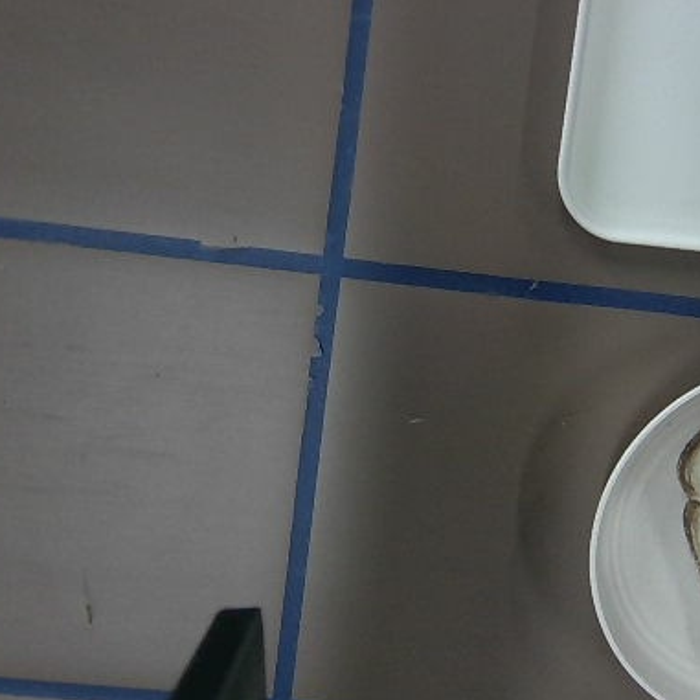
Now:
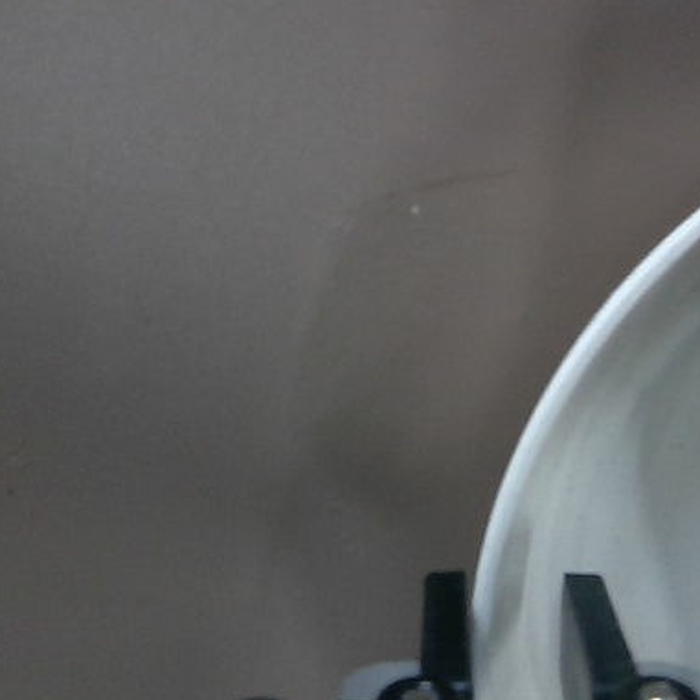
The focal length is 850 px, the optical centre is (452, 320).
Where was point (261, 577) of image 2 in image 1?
[506, 562]
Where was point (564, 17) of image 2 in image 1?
[600, 351]
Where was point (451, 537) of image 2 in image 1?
[577, 542]
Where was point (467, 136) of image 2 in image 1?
[570, 394]
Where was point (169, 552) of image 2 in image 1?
[473, 552]
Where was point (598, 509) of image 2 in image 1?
[632, 526]
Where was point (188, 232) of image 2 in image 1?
[477, 435]
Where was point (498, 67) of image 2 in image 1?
[579, 370]
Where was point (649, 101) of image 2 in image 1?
[634, 375]
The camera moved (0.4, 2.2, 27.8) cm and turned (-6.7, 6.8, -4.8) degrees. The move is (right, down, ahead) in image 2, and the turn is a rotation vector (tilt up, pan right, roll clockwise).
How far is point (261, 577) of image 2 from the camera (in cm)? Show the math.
Match in image 1: (506, 562)
Lens distortion: small
Without the rotation = (506, 562) rotated by (6.7, -6.8, 4.8) degrees = (389, 457)
Parallax in x = 389 - 261 = 128 px
Pixels from centre = 389 - 452 = -63 px
Depth = (focal length * move right - pixels from centre * move ahead) / parallax = (850 * 0.4 - (-63) * 27.8) / 128 = (340 - (-1751.4)) / 128 = 2091.4 / 128 = 16.3 cm
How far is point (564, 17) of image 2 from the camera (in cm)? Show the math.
Match in image 1: (600, 351)
Lens distortion: small
Without the rotation = (600, 351) rotated by (6.7, -6.8, 4.8) degrees = (499, 260)
Parallax in y = 260 - 17 = 243 px
Pixels from centre = 260 - 320 = -60 px
Depth = (focal length * move down - pixels from centre * move ahead) / parallax = (850 * 2.2 - (-60) * 27.8) / 243 = (1870 - (-1668)) / 243 = 3538 / 243 = 14.6 cm
